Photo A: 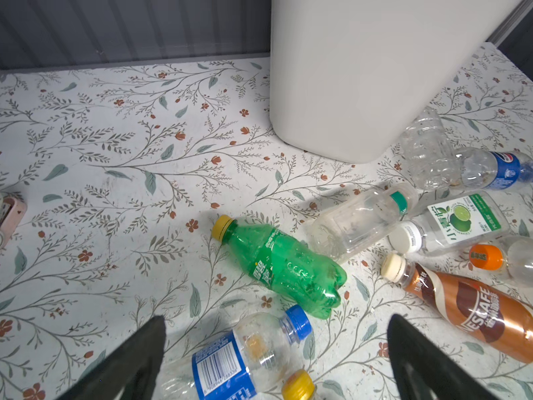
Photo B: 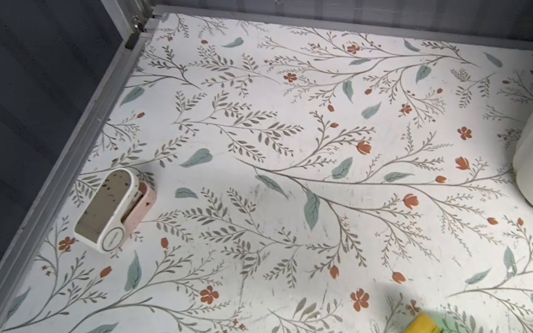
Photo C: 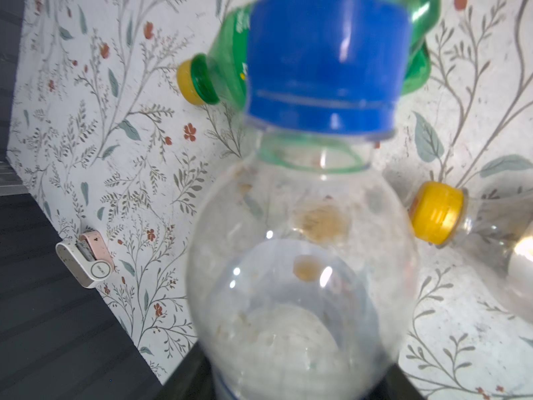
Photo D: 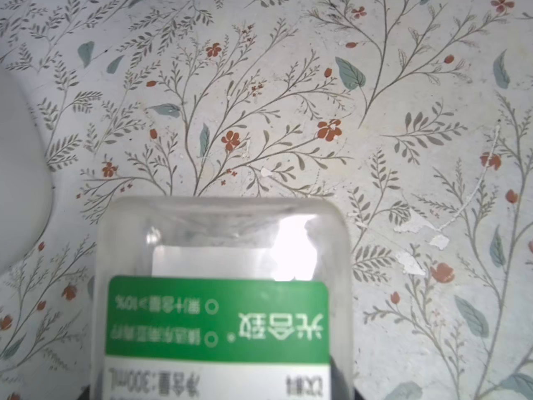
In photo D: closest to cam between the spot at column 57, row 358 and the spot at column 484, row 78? spot at column 57, row 358
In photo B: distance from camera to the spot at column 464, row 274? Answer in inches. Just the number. 9.9
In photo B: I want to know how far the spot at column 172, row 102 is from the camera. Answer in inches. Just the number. 15.9
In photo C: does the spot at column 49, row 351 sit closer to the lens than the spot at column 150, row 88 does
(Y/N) N
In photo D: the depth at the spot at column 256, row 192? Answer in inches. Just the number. 8.3
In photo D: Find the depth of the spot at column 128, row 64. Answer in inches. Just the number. 10.0
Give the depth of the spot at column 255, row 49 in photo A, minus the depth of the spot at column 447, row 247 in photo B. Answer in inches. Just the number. 9.8
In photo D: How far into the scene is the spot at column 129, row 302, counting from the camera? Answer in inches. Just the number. 2.3
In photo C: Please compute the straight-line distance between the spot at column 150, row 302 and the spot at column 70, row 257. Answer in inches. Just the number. 4.3
